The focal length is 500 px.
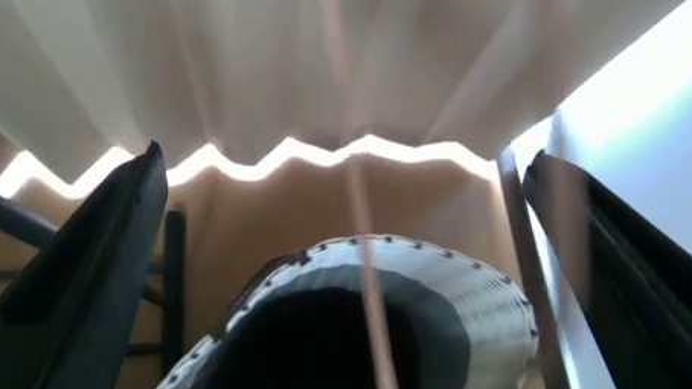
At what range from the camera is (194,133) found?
3.259 feet

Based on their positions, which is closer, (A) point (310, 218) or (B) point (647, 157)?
(B) point (647, 157)

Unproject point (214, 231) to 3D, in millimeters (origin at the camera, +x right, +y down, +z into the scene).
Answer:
(-272, 76, 1010)

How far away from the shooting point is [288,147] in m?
1.091

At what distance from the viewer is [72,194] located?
979 mm

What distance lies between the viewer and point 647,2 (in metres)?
0.702

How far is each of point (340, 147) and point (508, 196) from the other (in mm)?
407

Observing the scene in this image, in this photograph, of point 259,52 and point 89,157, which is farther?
point 89,157

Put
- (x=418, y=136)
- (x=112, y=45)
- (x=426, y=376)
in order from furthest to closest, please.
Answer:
(x=418, y=136) > (x=426, y=376) > (x=112, y=45)

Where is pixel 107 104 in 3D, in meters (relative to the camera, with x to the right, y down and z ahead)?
(-0.401, -0.151, 0.807)

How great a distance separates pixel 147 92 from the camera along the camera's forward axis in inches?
31.46

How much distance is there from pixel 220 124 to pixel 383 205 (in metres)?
0.402

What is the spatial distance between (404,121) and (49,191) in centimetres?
76.4

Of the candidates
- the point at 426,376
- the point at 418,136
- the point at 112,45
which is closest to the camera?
the point at 112,45

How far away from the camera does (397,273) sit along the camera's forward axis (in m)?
0.783

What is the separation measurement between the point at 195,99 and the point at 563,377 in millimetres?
867

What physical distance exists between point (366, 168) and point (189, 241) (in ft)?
1.367

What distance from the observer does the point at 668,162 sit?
0.727 m

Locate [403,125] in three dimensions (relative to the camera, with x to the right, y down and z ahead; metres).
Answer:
(0.127, -0.153, 1.121)

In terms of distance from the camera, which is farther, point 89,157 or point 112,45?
point 89,157

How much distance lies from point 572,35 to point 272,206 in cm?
62.9

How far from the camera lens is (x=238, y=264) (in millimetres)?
999

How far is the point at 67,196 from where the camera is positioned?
3.199 feet
